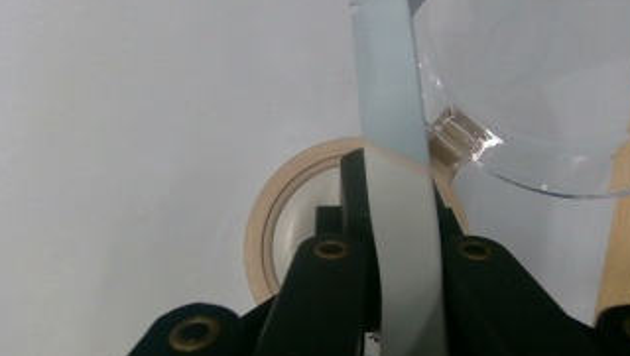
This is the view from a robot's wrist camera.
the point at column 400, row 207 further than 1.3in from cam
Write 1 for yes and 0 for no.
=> 1
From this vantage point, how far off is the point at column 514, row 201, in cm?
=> Somewhere near 24cm.
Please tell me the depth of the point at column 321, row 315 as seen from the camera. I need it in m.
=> 0.06m, roughly.
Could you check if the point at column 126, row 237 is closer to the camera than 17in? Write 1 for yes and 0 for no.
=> 1
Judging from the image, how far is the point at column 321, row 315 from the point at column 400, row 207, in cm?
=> It's about 3cm.
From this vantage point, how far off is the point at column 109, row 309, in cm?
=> Maybe 24cm.
